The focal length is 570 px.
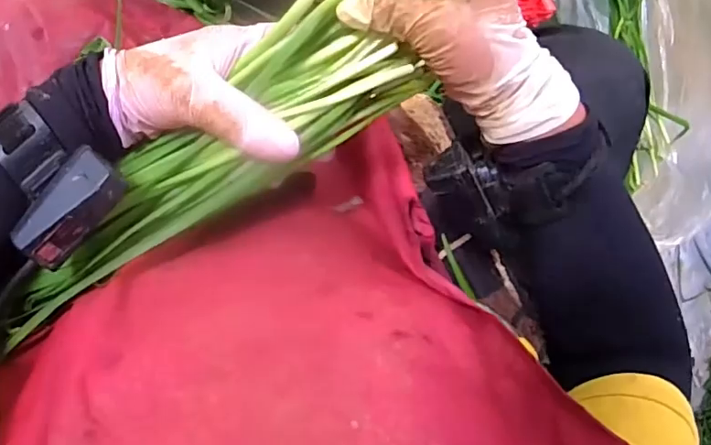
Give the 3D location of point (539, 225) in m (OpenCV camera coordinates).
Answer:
(0.107, 0.005, 0.316)

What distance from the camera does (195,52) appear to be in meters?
0.294

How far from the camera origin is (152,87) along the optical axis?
0.923 feet

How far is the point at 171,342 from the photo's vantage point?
25.0cm

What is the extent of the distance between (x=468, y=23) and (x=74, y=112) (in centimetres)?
21.8

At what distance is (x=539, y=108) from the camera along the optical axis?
283mm

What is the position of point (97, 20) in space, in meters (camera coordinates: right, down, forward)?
(-0.203, -0.154, 0.389)

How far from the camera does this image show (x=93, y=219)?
272mm

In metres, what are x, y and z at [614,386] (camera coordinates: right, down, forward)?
(0.146, 0.098, 0.285)

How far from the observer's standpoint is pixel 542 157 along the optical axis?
295 millimetres

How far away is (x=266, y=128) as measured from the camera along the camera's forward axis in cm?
29.2

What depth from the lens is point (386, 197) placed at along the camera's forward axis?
1.272ft

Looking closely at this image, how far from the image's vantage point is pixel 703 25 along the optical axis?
2.159 ft
